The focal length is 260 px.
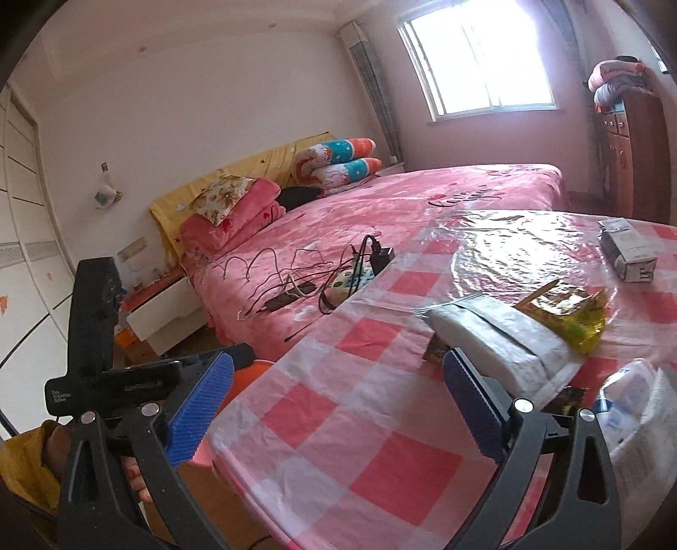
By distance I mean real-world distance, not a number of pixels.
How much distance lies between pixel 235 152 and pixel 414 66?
2.143 m

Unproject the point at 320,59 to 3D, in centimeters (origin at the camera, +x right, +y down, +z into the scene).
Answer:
(-23.0, -256.8, 223.2)

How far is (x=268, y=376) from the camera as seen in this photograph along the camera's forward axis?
26.6 cm

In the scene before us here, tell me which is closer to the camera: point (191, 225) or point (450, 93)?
point (191, 225)

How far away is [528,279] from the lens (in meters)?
0.255

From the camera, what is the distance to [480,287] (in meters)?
0.279

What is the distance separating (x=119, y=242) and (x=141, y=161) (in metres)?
0.659

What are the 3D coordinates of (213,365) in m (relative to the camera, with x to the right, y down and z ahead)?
(-0.052, 0.035, 0.095)

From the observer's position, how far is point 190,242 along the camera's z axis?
5.159 ft

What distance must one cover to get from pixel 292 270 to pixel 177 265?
4.675 ft

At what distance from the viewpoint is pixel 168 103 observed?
1.450 m

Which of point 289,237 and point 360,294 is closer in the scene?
point 360,294

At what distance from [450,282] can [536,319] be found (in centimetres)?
13.3

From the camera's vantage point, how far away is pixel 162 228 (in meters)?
1.617

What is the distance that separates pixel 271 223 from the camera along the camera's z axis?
1.751 metres

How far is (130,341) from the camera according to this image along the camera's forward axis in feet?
4.448

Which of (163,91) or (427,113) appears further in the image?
(427,113)
